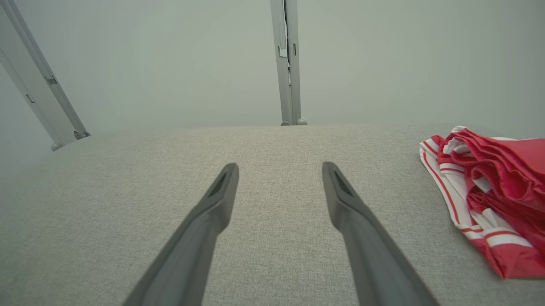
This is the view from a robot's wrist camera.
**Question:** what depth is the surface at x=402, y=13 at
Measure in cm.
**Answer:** 57.9 cm

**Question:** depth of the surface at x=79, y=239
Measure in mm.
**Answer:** 255 mm

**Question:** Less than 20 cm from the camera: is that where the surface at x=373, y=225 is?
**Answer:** Yes

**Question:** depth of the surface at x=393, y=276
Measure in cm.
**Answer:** 5.6 cm

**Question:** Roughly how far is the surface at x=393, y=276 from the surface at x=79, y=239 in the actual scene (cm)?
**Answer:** 34.9 cm

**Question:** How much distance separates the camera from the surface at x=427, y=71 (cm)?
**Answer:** 64.2 cm

